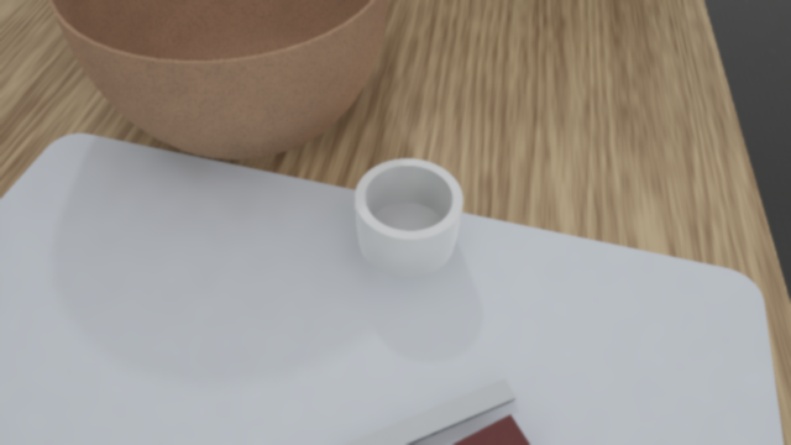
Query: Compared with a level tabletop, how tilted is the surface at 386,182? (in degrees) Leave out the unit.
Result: 89
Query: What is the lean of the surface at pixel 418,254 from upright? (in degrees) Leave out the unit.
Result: 1
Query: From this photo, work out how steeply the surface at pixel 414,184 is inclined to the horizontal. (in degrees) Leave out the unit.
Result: 89
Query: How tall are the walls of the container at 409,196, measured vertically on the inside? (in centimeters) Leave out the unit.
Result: 2.8
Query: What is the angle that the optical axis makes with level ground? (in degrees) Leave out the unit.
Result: 50
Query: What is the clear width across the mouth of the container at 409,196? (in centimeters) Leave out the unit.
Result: 4.4
